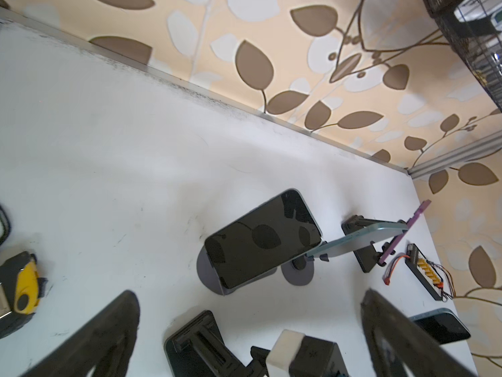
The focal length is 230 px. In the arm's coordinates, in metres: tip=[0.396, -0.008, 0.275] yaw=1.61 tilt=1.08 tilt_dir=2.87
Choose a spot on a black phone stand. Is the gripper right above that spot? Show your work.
Black phone stand: at (197, 352)
Where the gripper would land: (147, 312)
Gap right in the image ≈ 0.056 m
Gap up in the image ≈ -0.038 m
Image right, in the arm's axes = (cos(yaw), sin(yaw)) = (cos(1.61), sin(1.61)) = (-0.039, 0.999)
Image up, in the arm's axes = (-sin(yaw), cos(yaw)) = (-0.999, -0.039)
Move = gap right · image right + gap up · image up = 0.056 · (-0.039, 0.999) + (-0.038) · (-0.999, -0.039) = (0.036, 0.057) m
Goal = tip + move = (0.396, -0.008) + (0.036, 0.057) = (0.432, 0.049) m
Length of the move = √(0.036² + 0.057²) = 0.067 m
Lined up (within 0.02 m)? 0.067 ≥ 0.02, so no
